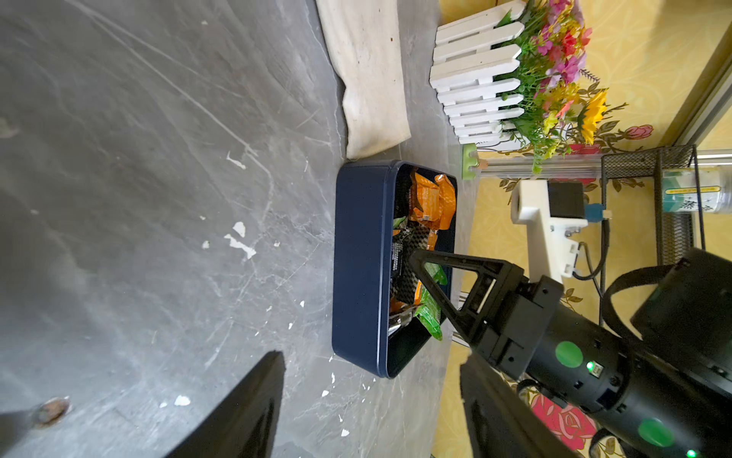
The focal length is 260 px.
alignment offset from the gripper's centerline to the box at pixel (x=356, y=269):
Left 0.4 in / down 1.9 in.
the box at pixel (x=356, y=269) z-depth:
8.9 in.
